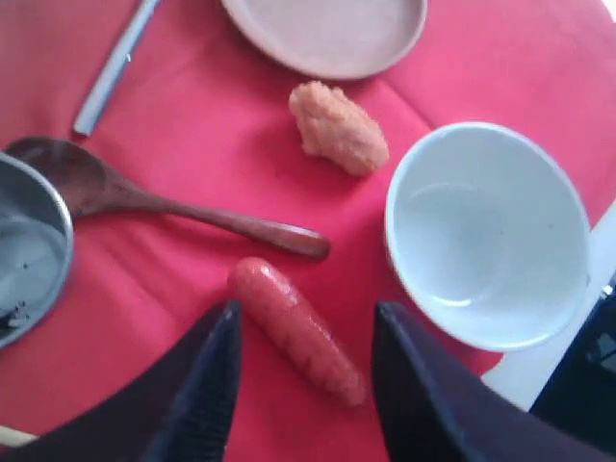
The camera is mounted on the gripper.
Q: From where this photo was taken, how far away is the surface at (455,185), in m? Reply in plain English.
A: The surface at (455,185) has a depth from the camera of 0.299 m.
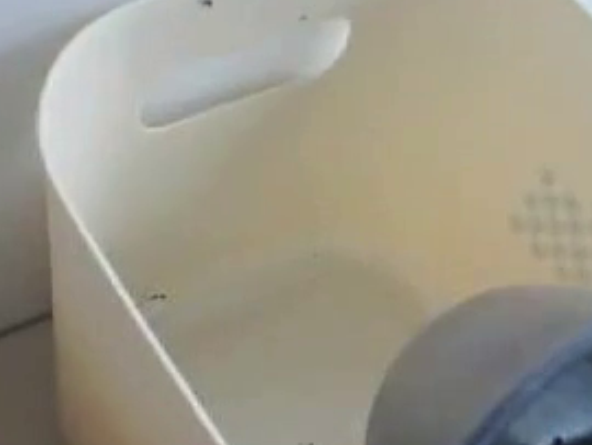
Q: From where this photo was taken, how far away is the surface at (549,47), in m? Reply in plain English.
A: The surface at (549,47) has a depth from the camera of 0.341 m.
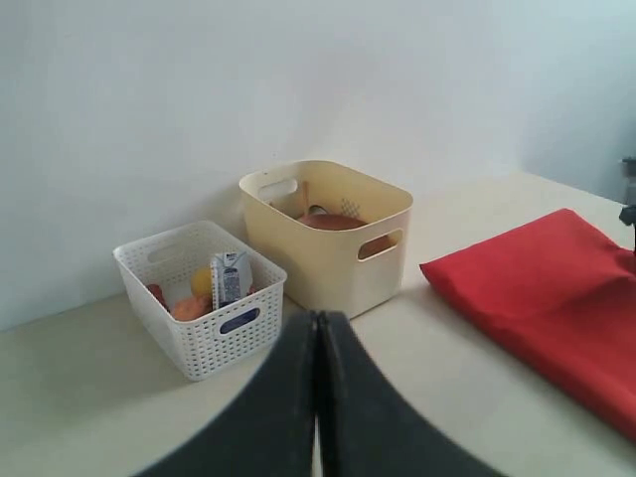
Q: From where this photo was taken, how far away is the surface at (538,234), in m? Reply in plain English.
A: The surface at (538,234) has a depth from the camera of 0.828 m.
